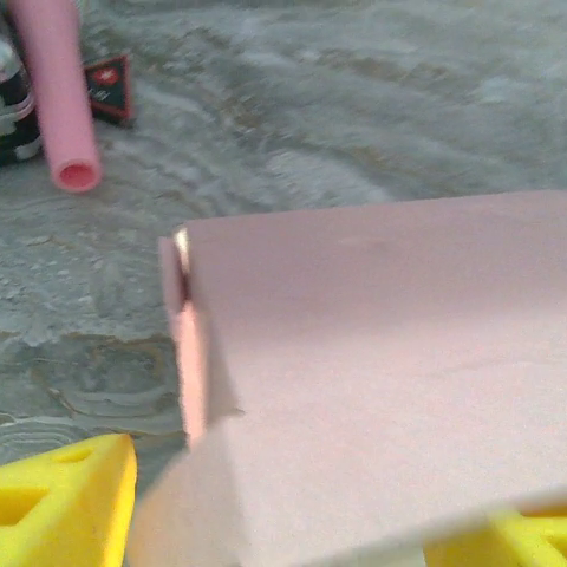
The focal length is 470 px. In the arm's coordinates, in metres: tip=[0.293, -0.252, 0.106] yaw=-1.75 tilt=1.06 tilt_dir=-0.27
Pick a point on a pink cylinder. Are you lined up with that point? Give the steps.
Pink cylinder: at (46, 23)
Where the gripper would land if lowered straight down: (230, 520)
Gap right in the image ≈ -0.114 m
Gap up in the image ≈ 0.229 m
Image right, in the arm's axes = (cos(yaw), sin(yaw)) = (cos(-1.75), sin(-1.75)) = (-0.178, -0.984)
Image up, in the arm's axes = (-sin(yaw), cos(yaw)) = (0.984, -0.178)
Move = gap right × image right + gap up × image up = -0.114 × (-0.178, -0.984) + 0.229 × (0.984, -0.178) = (0.246, 0.071) m
New position = tip + move = (0.293, -0.252) + (0.246, 0.071) = (0.539, -0.181) m
Distance to move = √(0.246² + 0.071²) = 0.256 m
Lined up (within 0.02 m)? 0.256 ≥ 0.02, so no
